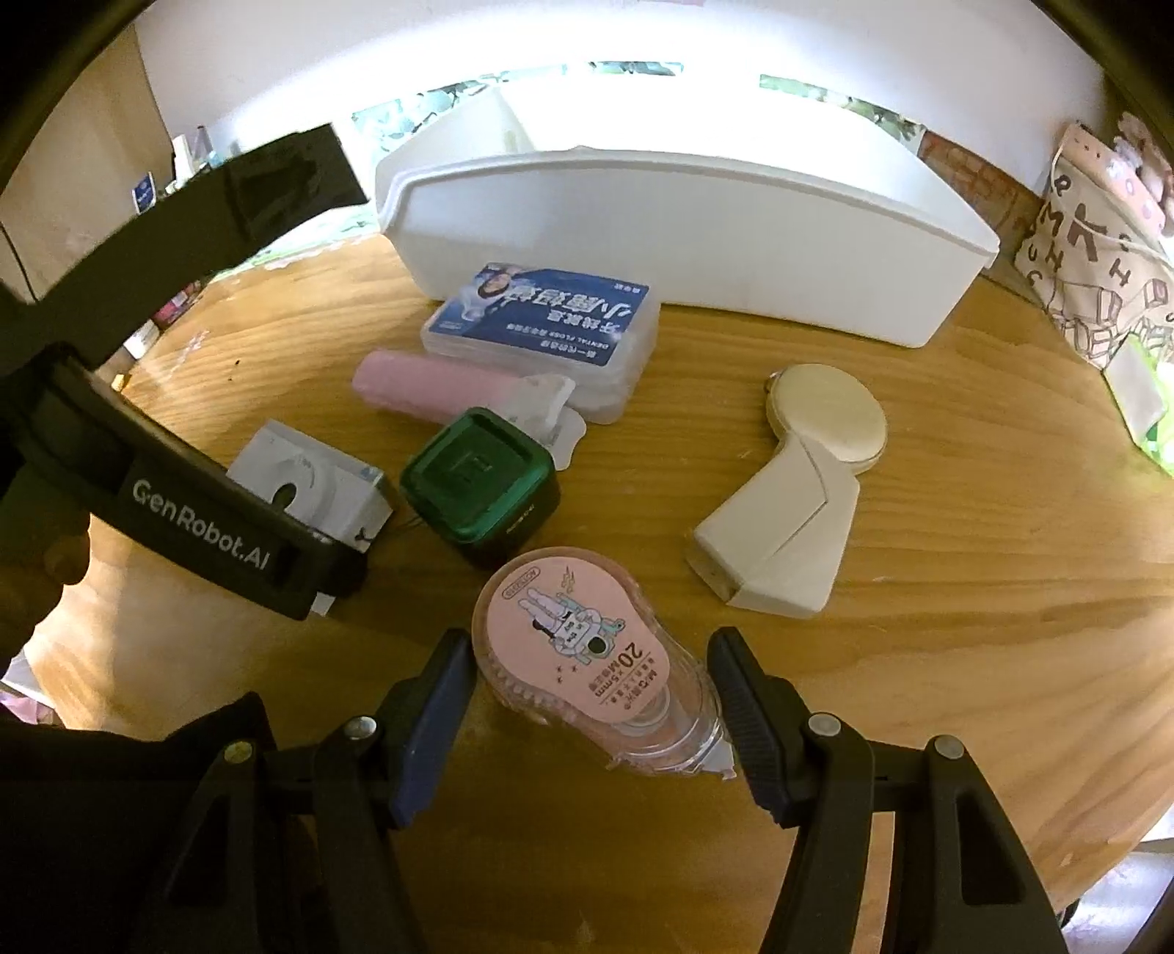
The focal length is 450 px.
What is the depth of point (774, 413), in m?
0.163
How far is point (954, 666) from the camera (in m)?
0.127
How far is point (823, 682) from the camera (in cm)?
13.1
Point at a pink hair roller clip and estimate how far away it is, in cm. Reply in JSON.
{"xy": [441, 382], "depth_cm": 16.3}
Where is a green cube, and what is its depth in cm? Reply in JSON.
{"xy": [481, 485], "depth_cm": 12.3}
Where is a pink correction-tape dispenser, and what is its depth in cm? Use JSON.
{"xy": [588, 661], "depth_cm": 10.0}
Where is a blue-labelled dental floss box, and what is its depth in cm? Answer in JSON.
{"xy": [544, 331], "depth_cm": 16.0}
